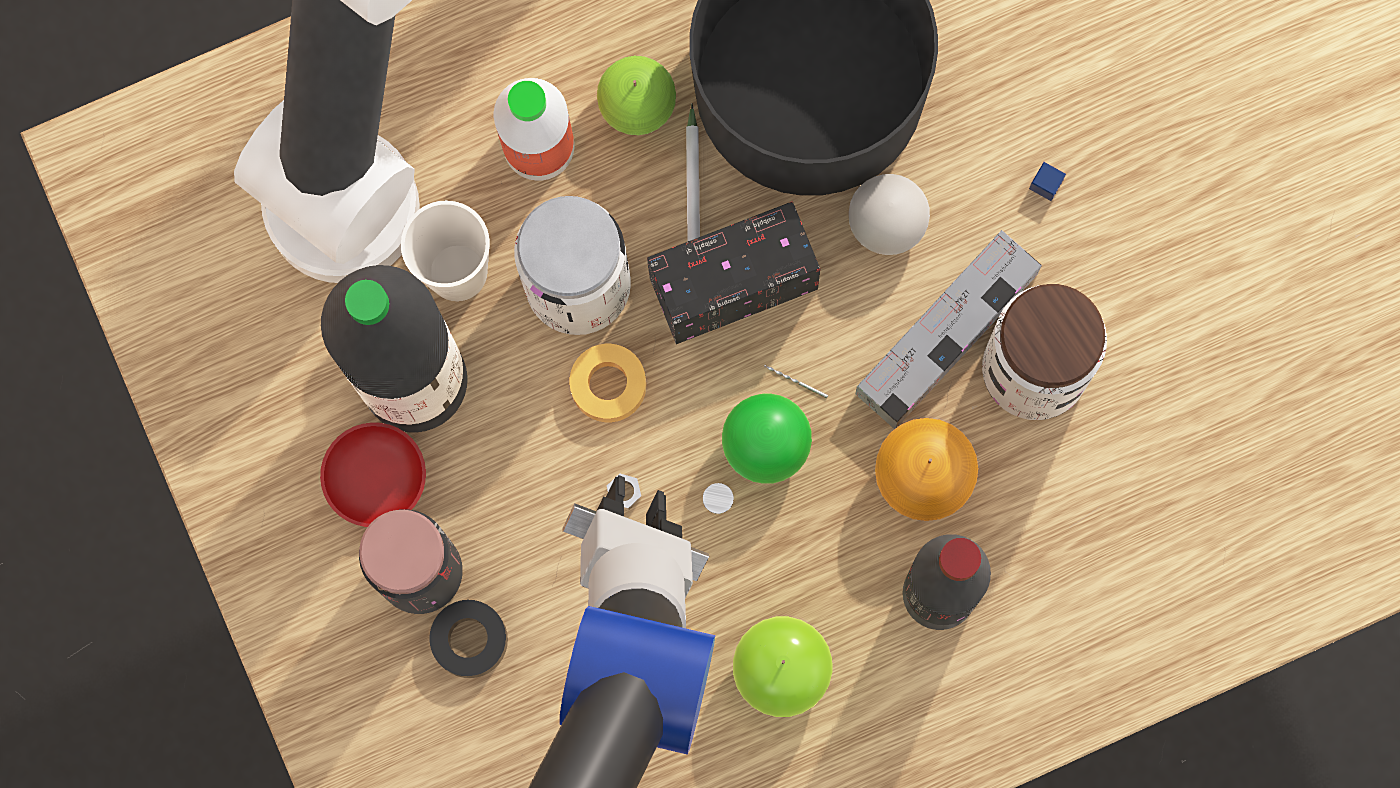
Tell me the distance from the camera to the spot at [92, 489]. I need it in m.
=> 3.2
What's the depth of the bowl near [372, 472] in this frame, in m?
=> 2.3
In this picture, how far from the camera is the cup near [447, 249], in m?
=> 2.4
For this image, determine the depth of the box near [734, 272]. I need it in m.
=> 2.3
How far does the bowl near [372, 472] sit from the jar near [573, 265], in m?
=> 0.3
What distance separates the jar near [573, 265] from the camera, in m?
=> 2.2
